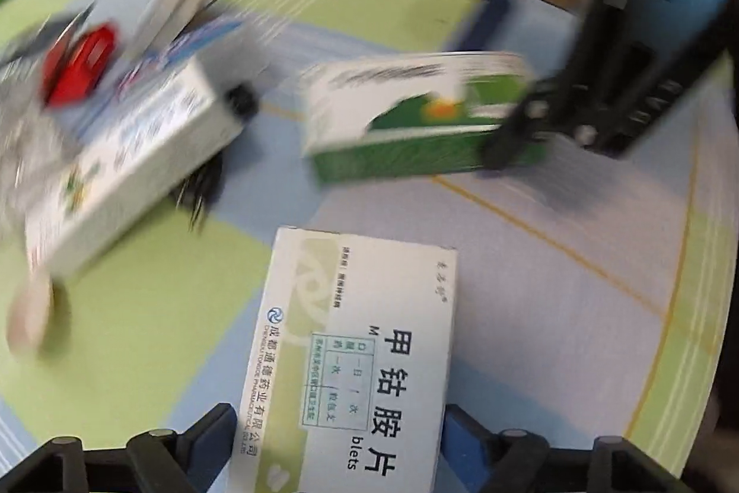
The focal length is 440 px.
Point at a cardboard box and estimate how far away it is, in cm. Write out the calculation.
Position in the image: (341, 404)
Edge pixels: (245, 380), (443, 406)
Apparent size = sqrt((443 - 245)^2 + (406 - 380)^2) = 200 px
Physical size ≈ 6.3 cm
Distance = focal length * physical size / apparent size = 440 * 6.3 / 200 = 13.9 cm
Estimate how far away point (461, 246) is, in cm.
18.1
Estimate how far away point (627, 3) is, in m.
0.080
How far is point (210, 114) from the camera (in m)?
0.154
